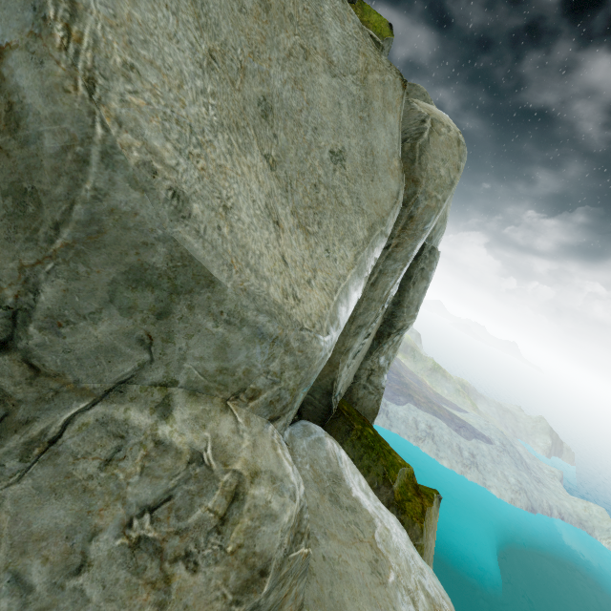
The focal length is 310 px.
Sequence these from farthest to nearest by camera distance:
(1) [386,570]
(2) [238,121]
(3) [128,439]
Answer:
1. (1) [386,570]
2. (2) [238,121]
3. (3) [128,439]

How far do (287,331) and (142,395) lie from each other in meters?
0.73

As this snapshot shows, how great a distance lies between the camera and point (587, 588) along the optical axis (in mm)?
43688

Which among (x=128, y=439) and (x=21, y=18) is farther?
(x=128, y=439)

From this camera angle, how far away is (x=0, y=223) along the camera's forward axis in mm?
1062

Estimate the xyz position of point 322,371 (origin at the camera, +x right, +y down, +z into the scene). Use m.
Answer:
(0.34, 1.37, 6.29)

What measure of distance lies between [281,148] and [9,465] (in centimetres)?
217

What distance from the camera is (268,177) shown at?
1931 mm

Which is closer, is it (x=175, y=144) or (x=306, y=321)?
(x=175, y=144)

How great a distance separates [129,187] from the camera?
1.06 m

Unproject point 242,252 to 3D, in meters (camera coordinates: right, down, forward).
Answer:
(-0.31, -0.26, 1.48)

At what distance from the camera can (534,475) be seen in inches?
2084

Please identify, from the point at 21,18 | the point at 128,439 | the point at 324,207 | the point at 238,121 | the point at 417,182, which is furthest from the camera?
the point at 417,182

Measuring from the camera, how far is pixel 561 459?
250 ft

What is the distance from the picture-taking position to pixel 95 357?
49.4 inches

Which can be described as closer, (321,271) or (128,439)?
(128,439)

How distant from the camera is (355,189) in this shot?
2.98 metres

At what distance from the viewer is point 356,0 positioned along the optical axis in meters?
9.72

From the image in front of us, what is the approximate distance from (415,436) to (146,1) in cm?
5324

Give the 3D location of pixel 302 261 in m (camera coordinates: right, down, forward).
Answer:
(-0.02, -0.29, 2.03)

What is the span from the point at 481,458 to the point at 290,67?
59.7m

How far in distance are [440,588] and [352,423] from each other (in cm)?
370

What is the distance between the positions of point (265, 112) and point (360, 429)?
642 centimetres
